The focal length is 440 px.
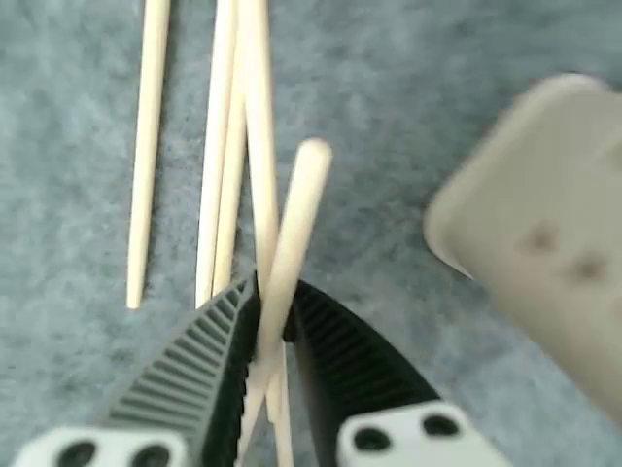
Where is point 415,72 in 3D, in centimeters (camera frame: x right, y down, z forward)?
(3.3, -5.0, 13.7)

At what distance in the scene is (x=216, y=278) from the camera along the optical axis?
15.0 cm

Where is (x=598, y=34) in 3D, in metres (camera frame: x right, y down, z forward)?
(0.093, -0.064, 0.140)

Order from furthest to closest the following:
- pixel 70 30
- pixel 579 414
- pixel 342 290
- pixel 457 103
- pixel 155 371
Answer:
pixel 579 414
pixel 342 290
pixel 457 103
pixel 70 30
pixel 155 371

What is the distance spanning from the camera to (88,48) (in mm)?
121

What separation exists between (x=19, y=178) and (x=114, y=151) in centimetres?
2.9

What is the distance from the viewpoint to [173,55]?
12.5cm

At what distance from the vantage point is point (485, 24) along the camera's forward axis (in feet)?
0.44

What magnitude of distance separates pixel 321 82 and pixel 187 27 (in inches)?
1.61

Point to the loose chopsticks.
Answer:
(147,146)

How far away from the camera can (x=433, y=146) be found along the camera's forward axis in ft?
0.48

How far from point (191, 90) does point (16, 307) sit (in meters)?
0.10

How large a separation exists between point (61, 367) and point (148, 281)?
4.9 centimetres

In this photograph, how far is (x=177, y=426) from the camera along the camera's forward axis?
0.261ft

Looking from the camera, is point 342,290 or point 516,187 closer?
point 516,187

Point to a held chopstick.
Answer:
(296, 208)

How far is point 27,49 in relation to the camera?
4.67 inches

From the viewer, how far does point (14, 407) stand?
0.17 m

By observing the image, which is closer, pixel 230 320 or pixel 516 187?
pixel 230 320
